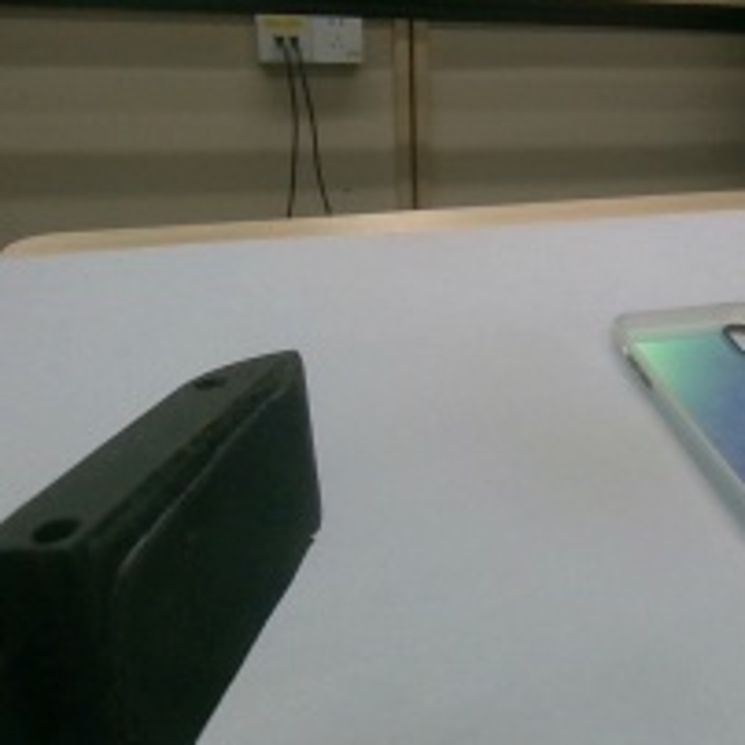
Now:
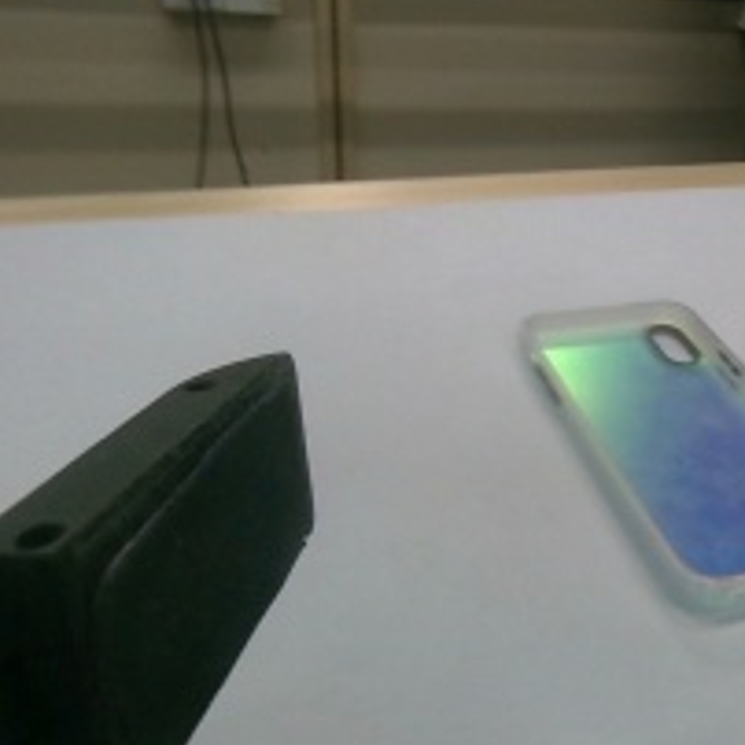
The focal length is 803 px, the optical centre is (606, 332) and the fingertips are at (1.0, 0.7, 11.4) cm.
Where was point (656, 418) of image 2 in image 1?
[735, 400]
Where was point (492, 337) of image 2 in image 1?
[585, 334]
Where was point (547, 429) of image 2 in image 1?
[639, 408]
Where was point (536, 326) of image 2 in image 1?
[625, 324]
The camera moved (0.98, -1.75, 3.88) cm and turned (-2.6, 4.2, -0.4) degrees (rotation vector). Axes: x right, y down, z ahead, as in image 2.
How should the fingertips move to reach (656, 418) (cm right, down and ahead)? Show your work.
In image 1: (735, 400)
Lens distortion: small
With the camera's turn undone = (735, 400) rotated by (2.6, -4.2, 0.4) degrees = (675, 364)
Parallax in y = 364 - 418 = -54 px
Pixels from centre = 364 - 332 = 32 px
Depth = (focal length · move down - pixels from centre · move ahead) / parallax = (803 · (-1.75) - 32 · 3.88) / (-54) = (-1405.25 - 124.16) / (-54) = -1529.41 / (-54) = 28.3 cm
Right of the camera = (x - centre x) · depth / focal length = (656 - 606) · 28.3 / 803 = 1.8 cm
Down from the camera = (y - centre y) · depth / focal length = (418 - 332) · 28.3 / 803 = 3.0 cm
Offset = (right, down, depth) - fingertips = (1.8, 3.0, 28.3) - (1.0, 0.7, 11.4) = (0.8, 2.3, 16.9) cm
Between the fingers? no
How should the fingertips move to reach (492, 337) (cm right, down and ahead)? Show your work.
In image 1: (585, 334)
Lens distortion: small
With the camera's turn undone = (585, 334) rotated by (2.6, -4.2, 0.4) degrees = (526, 297)
Parallax in y = 297 - 337 = -40 px
Pixels from centre = 297 - 332 = -35 px
Depth = (focal length · move down - pixels from centre · move ahead) / parallax = (803 · (-1.75) - (-35) · 3.88) / (-40) = (-1405.25 - (-135.8)) / (-40) = -1269.45 / (-40) = 31.7 cm
Right of the camera = (x - centre x) · depth / focal length = (492 - 606) · 31.7 / 803 = -4.5 cm
Down from the camera = (y - centre y) · depth / focal length = (337 - 332) · 31.7 / 803 = 0.2 cm
Offset = (right, down, depth) - fingertips = (-4.5, 0.2, 31.7) - (1.0, 0.7, 11.4) = (-5.5, -0.5, 20.3) cm
Between the fingers? no
